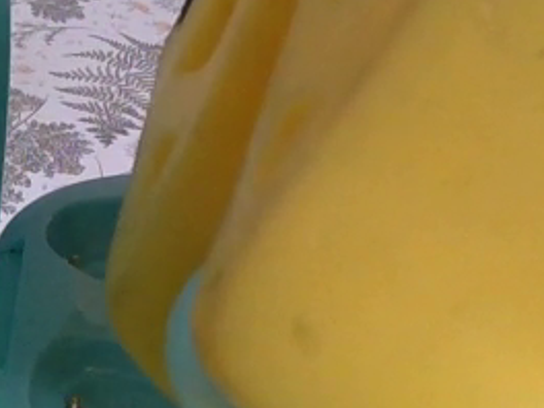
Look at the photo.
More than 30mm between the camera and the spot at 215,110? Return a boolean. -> true
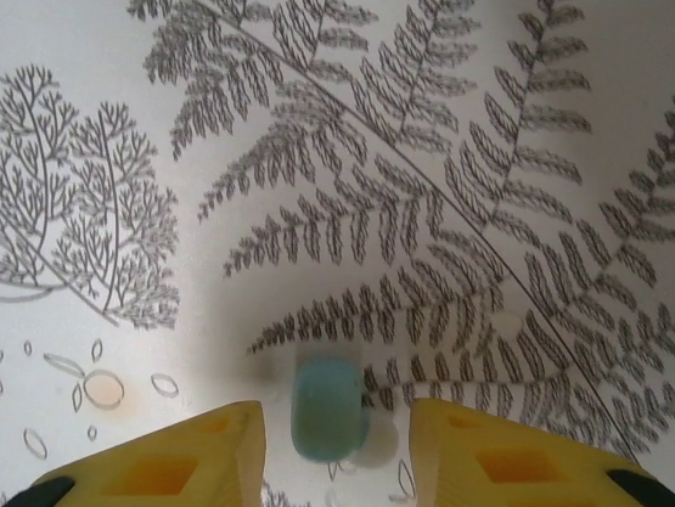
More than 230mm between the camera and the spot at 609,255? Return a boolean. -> false
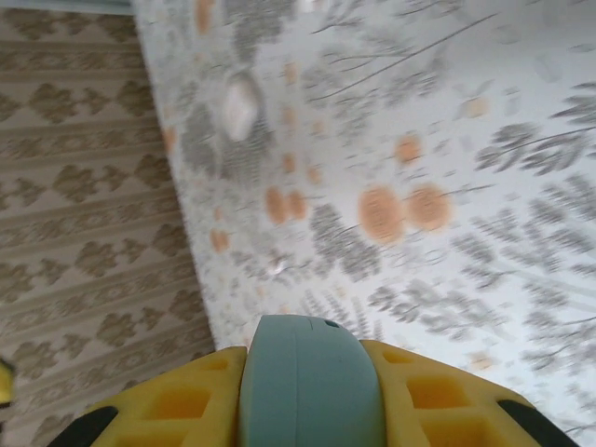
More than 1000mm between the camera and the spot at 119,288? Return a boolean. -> false
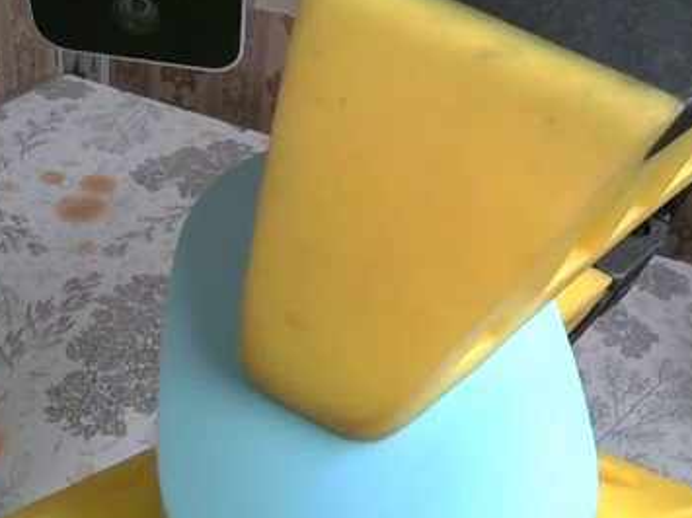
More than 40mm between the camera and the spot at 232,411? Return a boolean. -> true
